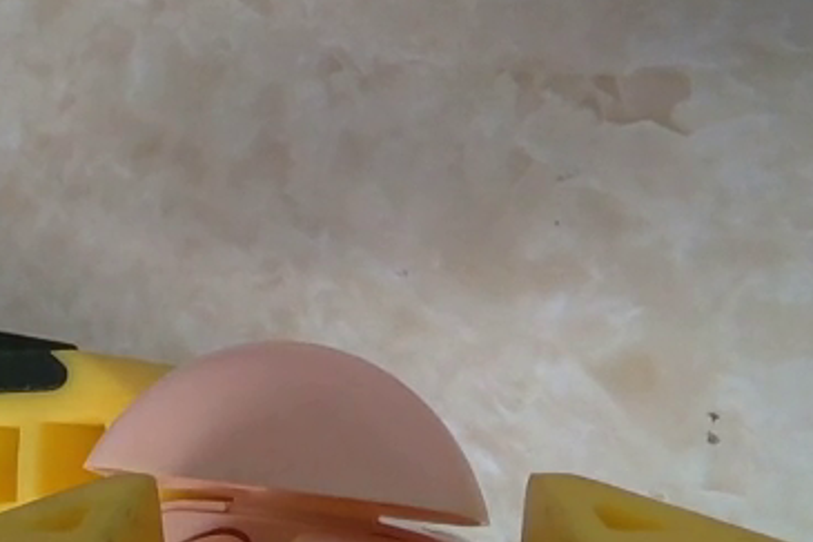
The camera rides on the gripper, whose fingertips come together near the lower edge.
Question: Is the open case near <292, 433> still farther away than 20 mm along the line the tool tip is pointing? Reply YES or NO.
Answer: NO.

